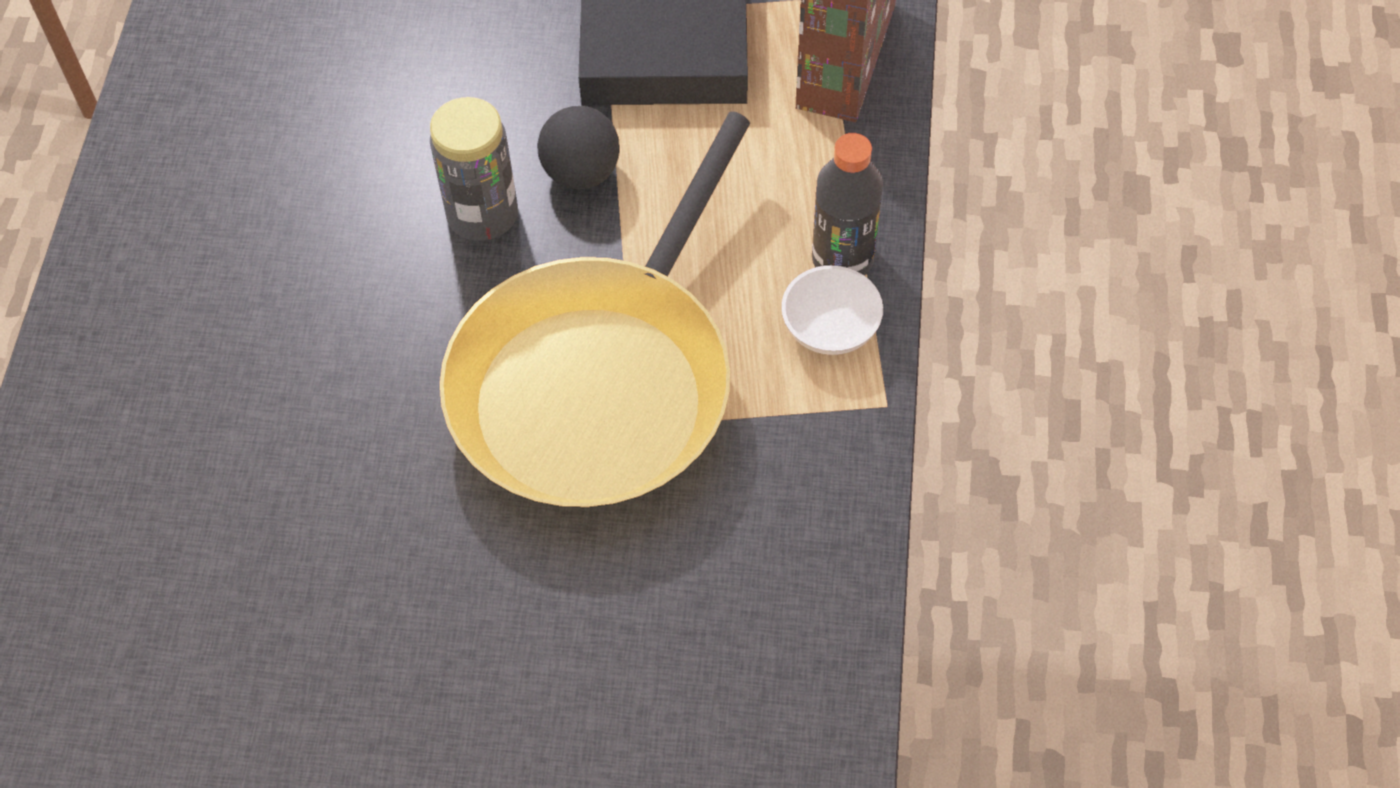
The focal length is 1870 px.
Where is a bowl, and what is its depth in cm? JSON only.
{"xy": [832, 309], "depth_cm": 162.5}
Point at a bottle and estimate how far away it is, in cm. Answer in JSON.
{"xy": [847, 207], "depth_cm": 155.0}
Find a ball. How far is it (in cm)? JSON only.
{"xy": [578, 147], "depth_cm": 164.1}
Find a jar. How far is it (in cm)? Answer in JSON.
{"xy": [473, 168], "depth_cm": 157.6}
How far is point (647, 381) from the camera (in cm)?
159.1
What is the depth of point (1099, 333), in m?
2.607
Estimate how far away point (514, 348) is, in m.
1.609
